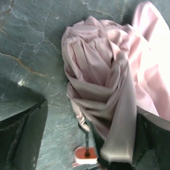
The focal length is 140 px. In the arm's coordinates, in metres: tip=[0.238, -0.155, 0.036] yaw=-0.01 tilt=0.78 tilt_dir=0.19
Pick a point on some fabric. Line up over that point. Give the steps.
Fabric: pixel (108, 81)
Where the gripper would land: (65, 89)
Gap right in the picture: about 0.008 m
Gap up in the picture: about 0.040 m
Picture right, in the arm's axes = (cos(yaw), sin(yaw)) = (cos(-0.01), sin(-0.01)) = (1.000, -0.010)
Picture up, in the arm's axes = (-sin(yaw), cos(yaw)) = (0.010, 1.000)
Move = gap right * picture right + gap up * picture up = 0.008 * (1.000, -0.010) + 0.040 * (0.010, 1.000) = (0.008, 0.040) m
Target = tip + move = (0.238, -0.155) + (0.008, 0.040) = (0.246, -0.115) m
Length of the move = sqrt(0.008^2 + 0.040^2) = 0.041 m
Lined up before moving (within 0.02 m)? 0.041 >= 0.02, so no
